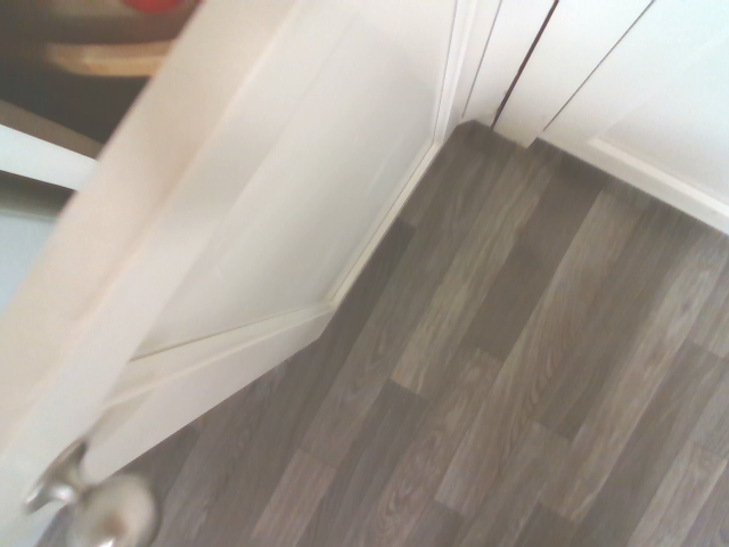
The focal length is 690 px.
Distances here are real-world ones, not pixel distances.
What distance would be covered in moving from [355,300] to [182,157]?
799 mm

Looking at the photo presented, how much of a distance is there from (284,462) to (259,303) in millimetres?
609

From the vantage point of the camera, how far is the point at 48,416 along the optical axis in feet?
0.56

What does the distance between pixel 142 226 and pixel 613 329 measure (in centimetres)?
86.4

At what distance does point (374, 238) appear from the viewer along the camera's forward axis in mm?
829

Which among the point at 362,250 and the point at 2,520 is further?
the point at 362,250

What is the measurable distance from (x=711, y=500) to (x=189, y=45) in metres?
0.98

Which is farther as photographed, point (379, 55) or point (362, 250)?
point (362, 250)

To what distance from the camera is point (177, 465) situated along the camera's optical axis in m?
0.97

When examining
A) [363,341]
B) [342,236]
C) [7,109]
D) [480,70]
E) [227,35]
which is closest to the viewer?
[227,35]

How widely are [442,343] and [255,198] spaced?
70.7 centimetres

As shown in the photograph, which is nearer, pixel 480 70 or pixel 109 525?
pixel 109 525

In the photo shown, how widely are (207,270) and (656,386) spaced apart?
811 mm

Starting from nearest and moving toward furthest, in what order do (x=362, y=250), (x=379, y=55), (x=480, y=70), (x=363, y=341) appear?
(x=379, y=55)
(x=480, y=70)
(x=362, y=250)
(x=363, y=341)

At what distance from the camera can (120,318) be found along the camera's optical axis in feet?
0.57

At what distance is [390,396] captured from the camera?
3.128 feet

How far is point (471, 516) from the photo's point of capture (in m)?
0.94

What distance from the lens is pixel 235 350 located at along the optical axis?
0.38 m

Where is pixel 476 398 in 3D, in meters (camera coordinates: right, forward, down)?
(0.151, 0.944, 0.178)

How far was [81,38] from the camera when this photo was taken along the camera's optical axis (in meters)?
0.55

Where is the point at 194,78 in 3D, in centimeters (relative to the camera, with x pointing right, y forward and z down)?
(-4.0, 16.2, -4.4)

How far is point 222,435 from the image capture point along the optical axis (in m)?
0.97

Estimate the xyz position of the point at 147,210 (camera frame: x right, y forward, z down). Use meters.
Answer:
(-0.051, 0.162, -0.013)
